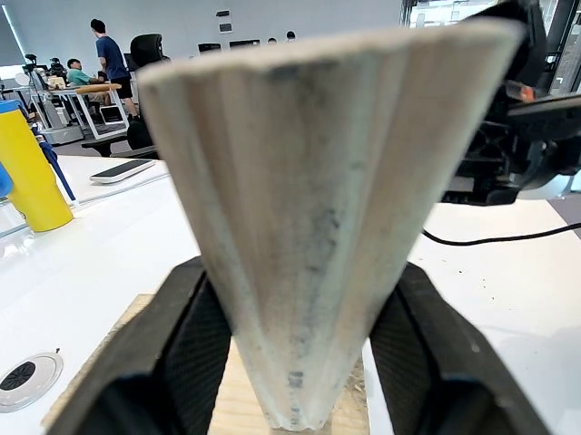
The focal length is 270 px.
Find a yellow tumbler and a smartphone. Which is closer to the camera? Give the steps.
Yellow tumbler: pixel (34, 195), depth ≈ 42.4 cm
Smartphone: pixel (120, 172), depth ≈ 61.8 cm
Depths: 42.4 < 61.8
Closer to the camera: yellow tumbler
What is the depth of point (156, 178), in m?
0.593
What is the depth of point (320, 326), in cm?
7.1
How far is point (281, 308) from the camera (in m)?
0.066
